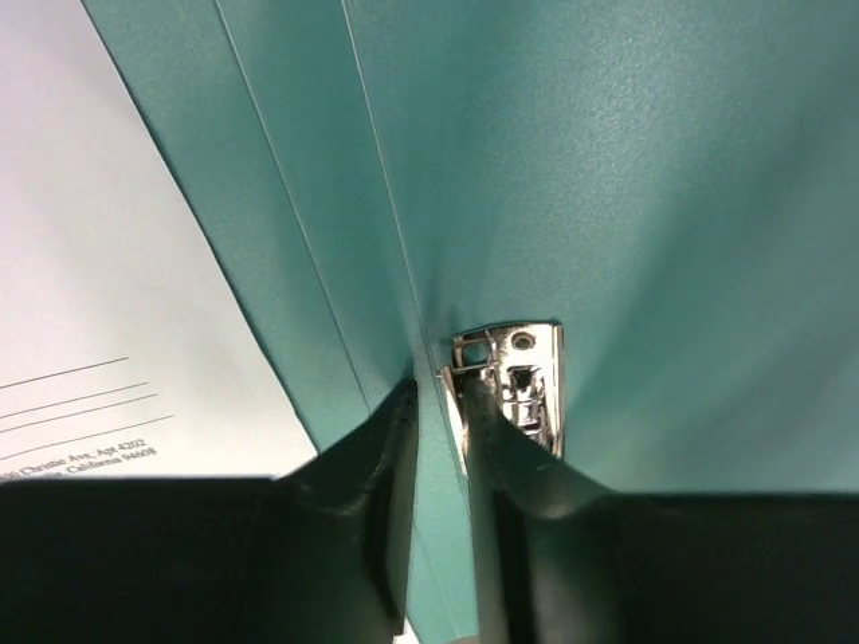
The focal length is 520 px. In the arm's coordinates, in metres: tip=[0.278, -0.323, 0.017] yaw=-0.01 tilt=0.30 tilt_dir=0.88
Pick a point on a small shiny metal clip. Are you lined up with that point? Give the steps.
Small shiny metal clip: pixel (517, 358)
Spot straight below the gripper: (436, 389)
Error right in the picture ≈ 0.021 m
Error up in the picture ≈ 0.015 m
Picture right, in the arm's axes = (cos(yaw), sin(yaw)) = (cos(-0.01), sin(-0.01)) = (1.000, -0.010)
Picture up, in the arm's axes = (-sin(yaw), cos(yaw)) = (0.010, 1.000)
Move = error right * picture right + error up * picture up = 0.021 * (1.000, -0.010) + 0.015 * (0.010, 1.000) = (0.021, 0.015) m
Goal = tip + move = (0.278, -0.323) + (0.021, 0.015) = (0.299, -0.308) m
Length of the move = sqrt(0.021^2 + 0.015^2) = 0.026 m
Lined up (within 0.02 m)? 0.026 >= 0.02, so no
